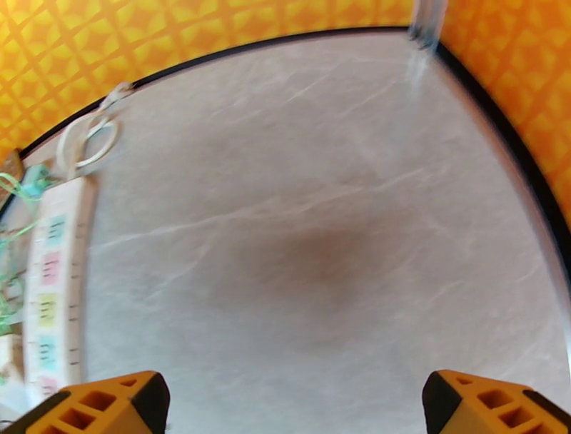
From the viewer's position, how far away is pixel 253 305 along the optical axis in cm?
22.8

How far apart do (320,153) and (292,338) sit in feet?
0.550

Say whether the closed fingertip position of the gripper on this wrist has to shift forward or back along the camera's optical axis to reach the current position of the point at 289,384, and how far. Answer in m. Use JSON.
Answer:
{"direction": "forward", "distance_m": 0.112}

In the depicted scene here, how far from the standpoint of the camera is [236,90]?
1.059 feet

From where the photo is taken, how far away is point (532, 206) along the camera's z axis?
9.48 inches

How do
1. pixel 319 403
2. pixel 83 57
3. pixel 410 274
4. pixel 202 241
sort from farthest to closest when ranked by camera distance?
pixel 83 57
pixel 202 241
pixel 410 274
pixel 319 403

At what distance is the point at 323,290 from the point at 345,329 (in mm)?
34

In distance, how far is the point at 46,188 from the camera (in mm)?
294

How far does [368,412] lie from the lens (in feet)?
0.617

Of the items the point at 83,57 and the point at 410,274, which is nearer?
the point at 410,274

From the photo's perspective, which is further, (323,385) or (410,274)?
(410,274)

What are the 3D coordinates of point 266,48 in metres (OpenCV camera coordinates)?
(-0.039, -0.258, 0.358)

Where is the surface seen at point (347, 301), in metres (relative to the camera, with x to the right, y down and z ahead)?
(0.040, 0.052, 0.224)

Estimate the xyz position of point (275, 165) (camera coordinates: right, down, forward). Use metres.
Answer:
(-0.018, -0.062, 0.275)

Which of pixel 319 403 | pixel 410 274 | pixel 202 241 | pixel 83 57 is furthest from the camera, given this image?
pixel 83 57

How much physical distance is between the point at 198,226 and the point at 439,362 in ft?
0.759

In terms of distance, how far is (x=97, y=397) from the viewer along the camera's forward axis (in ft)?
0.212

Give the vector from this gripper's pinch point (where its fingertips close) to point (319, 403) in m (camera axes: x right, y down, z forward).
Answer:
(0.016, 0.076, 0.104)

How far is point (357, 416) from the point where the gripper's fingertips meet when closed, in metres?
0.138

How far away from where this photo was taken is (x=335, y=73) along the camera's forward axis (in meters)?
0.323

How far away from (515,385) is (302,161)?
248 millimetres

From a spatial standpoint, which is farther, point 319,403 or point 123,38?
point 123,38

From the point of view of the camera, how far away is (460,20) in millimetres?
303

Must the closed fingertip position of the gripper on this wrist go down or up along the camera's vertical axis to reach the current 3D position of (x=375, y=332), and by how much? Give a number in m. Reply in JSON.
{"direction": "down", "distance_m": 0.026}

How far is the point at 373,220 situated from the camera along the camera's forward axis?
0.248 meters

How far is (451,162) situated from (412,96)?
97 mm

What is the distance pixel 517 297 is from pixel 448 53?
38.2 cm
